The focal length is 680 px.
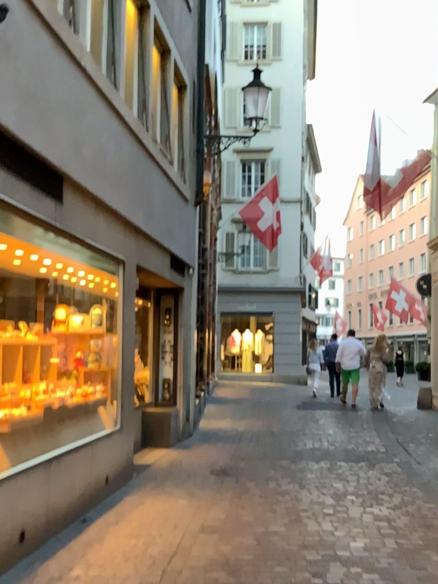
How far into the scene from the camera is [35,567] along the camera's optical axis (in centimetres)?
395

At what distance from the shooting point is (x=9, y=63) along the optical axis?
3991 millimetres

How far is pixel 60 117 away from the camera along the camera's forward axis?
4797 mm

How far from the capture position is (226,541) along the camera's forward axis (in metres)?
4.63

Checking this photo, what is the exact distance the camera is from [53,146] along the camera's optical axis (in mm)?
4680

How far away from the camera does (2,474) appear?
12.9 ft

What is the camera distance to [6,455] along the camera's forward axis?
13.6ft

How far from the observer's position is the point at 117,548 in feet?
14.4

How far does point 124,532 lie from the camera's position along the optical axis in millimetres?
4752

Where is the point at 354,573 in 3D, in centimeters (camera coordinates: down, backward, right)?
(168, -398, 80)
